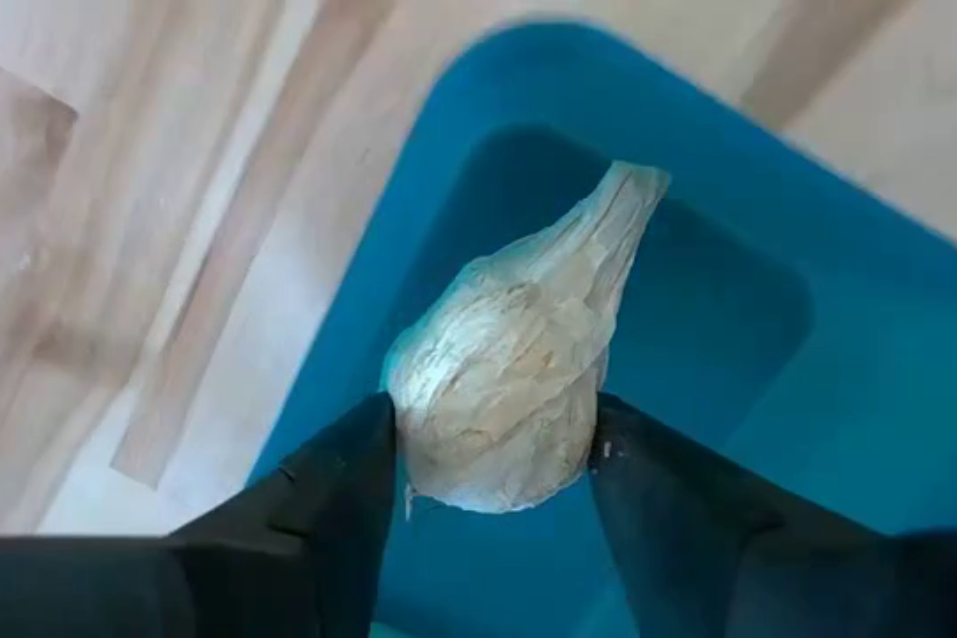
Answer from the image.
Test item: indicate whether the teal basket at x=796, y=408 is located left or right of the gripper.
right
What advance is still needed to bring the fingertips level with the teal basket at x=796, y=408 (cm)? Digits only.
5.0
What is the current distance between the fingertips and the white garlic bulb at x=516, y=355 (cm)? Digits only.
1.9
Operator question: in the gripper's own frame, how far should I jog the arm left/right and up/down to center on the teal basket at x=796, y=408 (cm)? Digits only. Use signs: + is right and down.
[9.1, 2.3]
